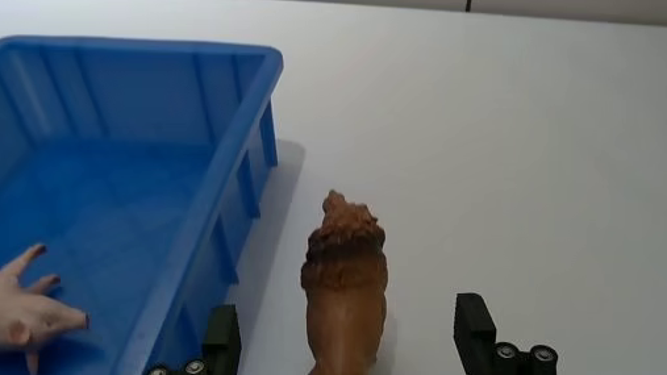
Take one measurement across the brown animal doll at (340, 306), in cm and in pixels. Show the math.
Real size ≈ 3.0 cm
Edge pixels: (307, 306), (386, 306)
Apparent size = 386 - 307 = 79 px
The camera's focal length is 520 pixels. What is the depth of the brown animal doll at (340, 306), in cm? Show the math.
Depth = focal length × real size / apparent size = 520 × 3.0 / 79 = 19.7 cm
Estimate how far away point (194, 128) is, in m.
0.33
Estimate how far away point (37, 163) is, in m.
0.33
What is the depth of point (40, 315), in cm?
21.5
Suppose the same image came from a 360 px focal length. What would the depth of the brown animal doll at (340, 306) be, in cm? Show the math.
Depth = focal length × real size / apparent size = 360 × 3.0 / 79 = 13.7 cm
